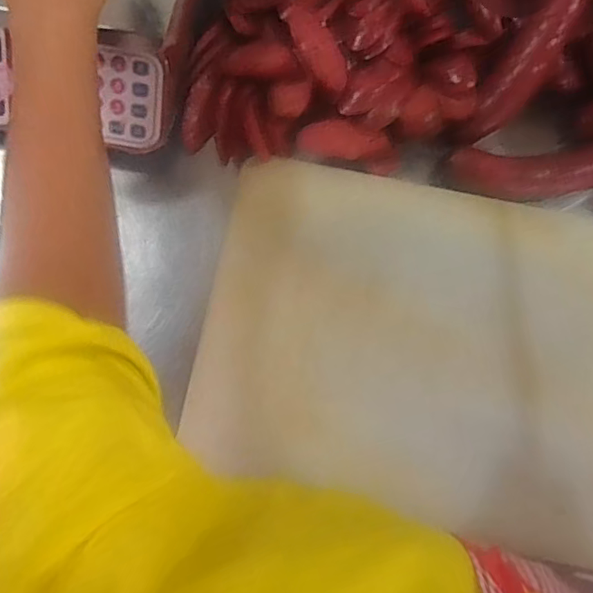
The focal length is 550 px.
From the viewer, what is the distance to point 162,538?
8.50 inches

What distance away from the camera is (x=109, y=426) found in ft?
0.826

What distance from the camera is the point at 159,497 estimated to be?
23.7 centimetres

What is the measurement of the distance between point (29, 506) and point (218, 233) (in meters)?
0.341

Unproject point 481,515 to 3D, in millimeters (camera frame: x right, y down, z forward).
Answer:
(146, 171, 448)

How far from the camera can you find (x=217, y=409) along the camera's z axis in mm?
443

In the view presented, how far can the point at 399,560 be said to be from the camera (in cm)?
26.6

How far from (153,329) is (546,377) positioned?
338 mm

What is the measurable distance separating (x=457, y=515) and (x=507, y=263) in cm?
21.6

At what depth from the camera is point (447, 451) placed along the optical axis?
0.464m

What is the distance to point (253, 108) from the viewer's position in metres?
0.504

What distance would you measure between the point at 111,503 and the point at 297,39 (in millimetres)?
408

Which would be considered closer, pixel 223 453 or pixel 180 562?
pixel 180 562

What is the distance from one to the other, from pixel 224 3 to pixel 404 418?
0.425 m

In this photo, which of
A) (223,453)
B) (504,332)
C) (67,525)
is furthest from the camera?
(504,332)

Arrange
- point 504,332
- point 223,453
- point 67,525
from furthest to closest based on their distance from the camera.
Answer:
point 504,332
point 223,453
point 67,525

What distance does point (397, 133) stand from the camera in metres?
0.498

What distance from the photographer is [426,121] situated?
48.9 centimetres

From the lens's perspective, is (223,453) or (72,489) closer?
(72,489)

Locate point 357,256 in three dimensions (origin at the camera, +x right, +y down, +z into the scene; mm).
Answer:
(55, -36, 497)

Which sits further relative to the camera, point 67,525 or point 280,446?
point 280,446

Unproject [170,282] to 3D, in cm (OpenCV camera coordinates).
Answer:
(-11.5, -1.4, 50.8)

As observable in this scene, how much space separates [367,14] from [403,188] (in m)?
0.160
